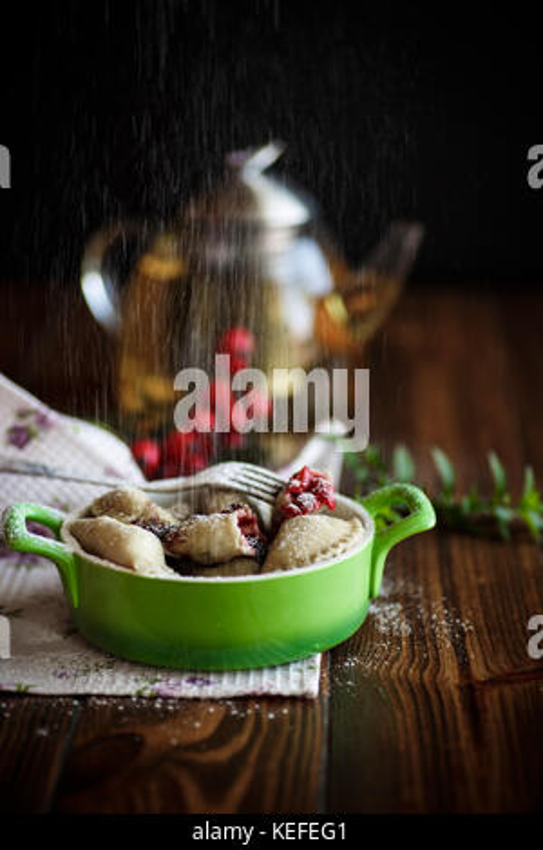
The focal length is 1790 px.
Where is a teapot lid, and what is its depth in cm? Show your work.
Position in the image: (254, 194)
Opposite edges: (194, 201), (310, 201)
Apparent span = 310 - 194 = 116 px
Real span ≈ 7.2 cm
Depth = focal length * real span / apparent span = 1790 * 7.2 / 116 = 111.1 cm
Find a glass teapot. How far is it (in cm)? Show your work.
Position in the image: (234, 297)
Opposite edges: (118, 344), (419, 225)
Apparent span = sqrt((419 - 118)^2 + (344 - 225)^2) = 324 px
Real span ≈ 20.0 cm
Depth = focal length * real span / apparent span = 1790 * 20.0 / 324 = 110.5 cm
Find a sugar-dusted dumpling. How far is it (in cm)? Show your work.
Position in the image: (122, 545)
Opposite edges: (69, 523), (174, 574)
Apparent span = sqrt((174 - 69)^2 + (574 - 523)^2) = 117 px
Real span ≈ 5.2 cm
Depth = focal length * real span / apparent span = 1790 * 5.2 / 117 = 79.6 cm
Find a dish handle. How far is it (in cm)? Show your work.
Position in the image: (399, 527)
Opposite edges: (370, 597), (411, 485)
Apparent span = sqrt((411 - 370)^2 + (597 - 485)^2) = 119 px
Real span ≈ 5.6 cm
Depth = focal length * real span / apparent span = 1790 * 5.6 / 119 = 84.2 cm
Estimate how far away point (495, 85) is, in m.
1.48
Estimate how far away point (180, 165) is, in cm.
136.2
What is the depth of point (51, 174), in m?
1.46
